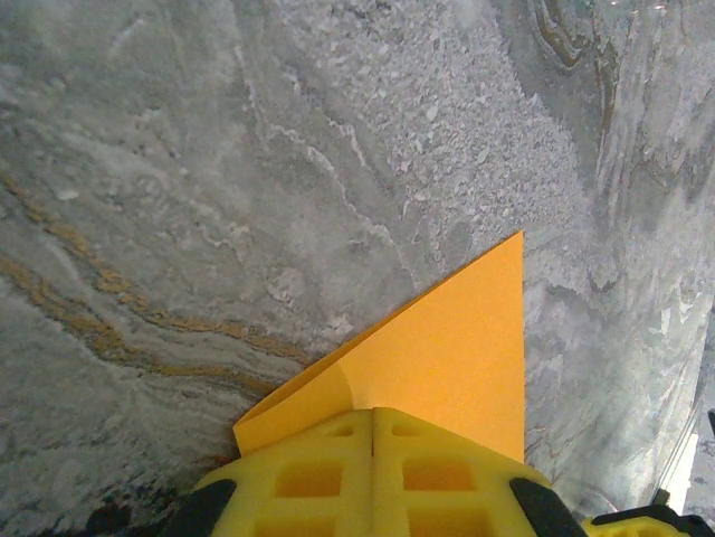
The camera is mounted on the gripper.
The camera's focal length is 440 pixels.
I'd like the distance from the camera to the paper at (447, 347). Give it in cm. Somewhere near 11.1 centimeters.
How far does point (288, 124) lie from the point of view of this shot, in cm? About 6.9 centimeters.
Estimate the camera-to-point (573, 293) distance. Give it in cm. Point (573, 293) sits about 17.1 centimeters away.
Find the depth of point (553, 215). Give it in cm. 14.5 centimeters from the camera.
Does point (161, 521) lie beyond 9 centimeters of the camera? No.
